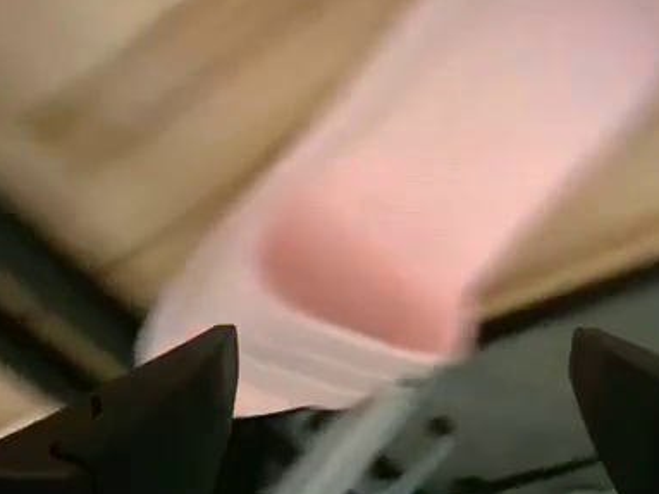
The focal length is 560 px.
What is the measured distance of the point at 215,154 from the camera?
0.252 m

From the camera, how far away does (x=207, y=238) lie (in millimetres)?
279

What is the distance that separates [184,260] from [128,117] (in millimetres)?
79

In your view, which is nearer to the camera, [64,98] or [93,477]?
[93,477]

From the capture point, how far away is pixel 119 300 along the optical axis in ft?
1.002

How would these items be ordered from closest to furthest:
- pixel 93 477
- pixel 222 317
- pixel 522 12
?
1. pixel 93 477
2. pixel 522 12
3. pixel 222 317

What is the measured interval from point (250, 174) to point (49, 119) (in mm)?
87

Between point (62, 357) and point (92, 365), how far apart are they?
1.6 centimetres

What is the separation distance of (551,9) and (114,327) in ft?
0.843

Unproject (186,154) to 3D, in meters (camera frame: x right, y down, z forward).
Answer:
(-0.063, -0.041, 0.252)

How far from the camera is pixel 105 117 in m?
0.241

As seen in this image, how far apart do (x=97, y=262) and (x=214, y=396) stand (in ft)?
0.728

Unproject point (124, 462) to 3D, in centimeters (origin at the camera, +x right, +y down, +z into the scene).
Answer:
(-2.3, 2.5, 6.5)

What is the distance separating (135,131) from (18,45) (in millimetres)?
52

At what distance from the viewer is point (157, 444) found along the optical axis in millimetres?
73

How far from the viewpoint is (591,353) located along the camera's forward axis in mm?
95

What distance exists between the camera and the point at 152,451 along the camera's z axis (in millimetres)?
71

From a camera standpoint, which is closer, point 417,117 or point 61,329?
point 417,117

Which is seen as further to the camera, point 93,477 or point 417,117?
point 417,117

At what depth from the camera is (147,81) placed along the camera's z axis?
230 mm

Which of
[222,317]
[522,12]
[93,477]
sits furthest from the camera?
[222,317]

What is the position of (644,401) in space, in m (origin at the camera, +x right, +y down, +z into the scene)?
(0.047, 0.023, 0.080)

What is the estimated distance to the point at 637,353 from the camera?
8.7 centimetres
